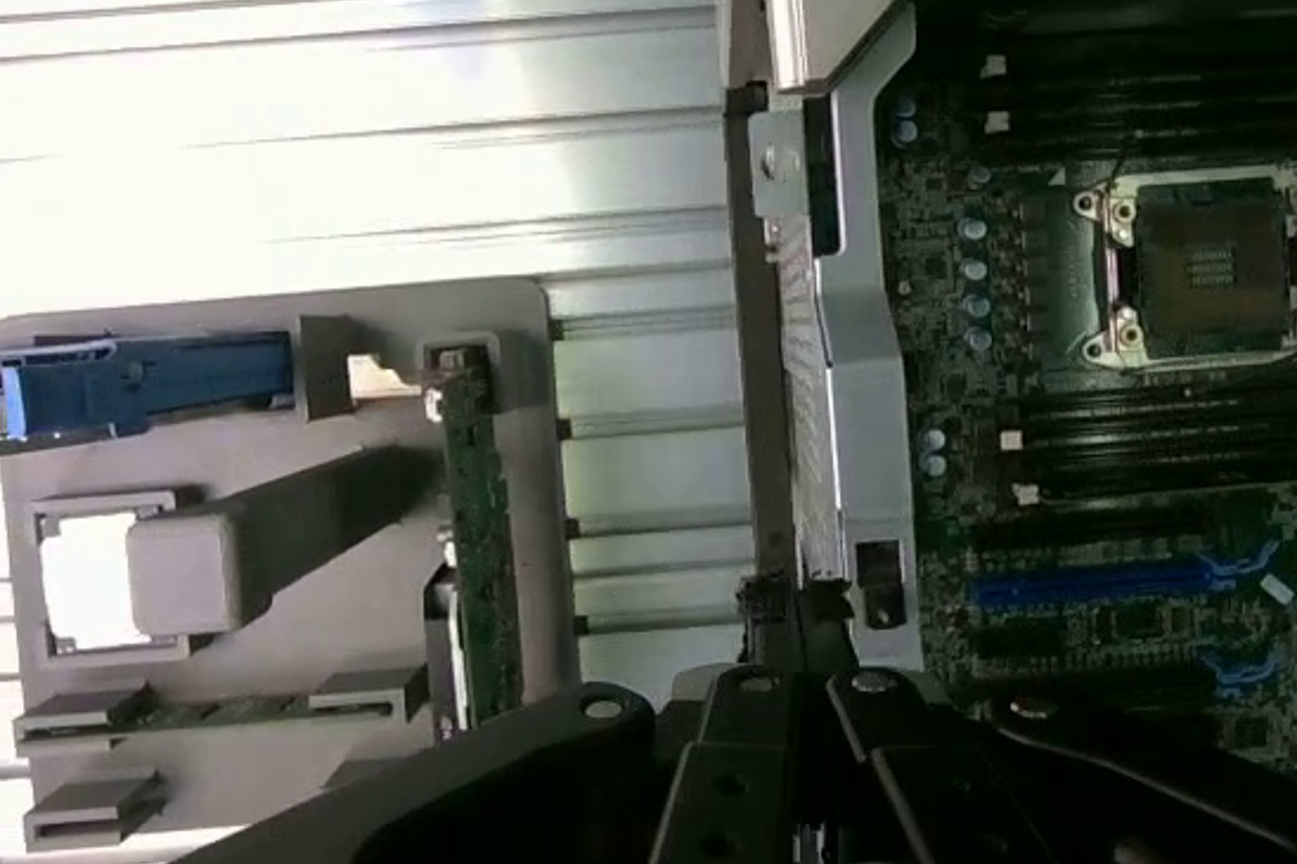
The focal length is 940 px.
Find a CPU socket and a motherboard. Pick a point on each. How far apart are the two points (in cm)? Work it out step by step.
CPU socket: at (1208, 263), depth: about 35.2 cm
Motherboard: at (1175, 472), depth: about 35.3 cm
Offset across the image: about 8.0 cm
Depth offset = 35.3 - 35.2 = 0.1 cm
Distance = sqrt(offset across the image^2 + depth offset^2) = sqrt(8.0^2 + 0.1^2) = 8.0 cm
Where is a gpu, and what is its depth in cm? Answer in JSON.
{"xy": [476, 521], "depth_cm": 30.5}
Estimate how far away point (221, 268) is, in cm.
36.8
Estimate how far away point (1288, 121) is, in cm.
34.8
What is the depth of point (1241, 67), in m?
0.349
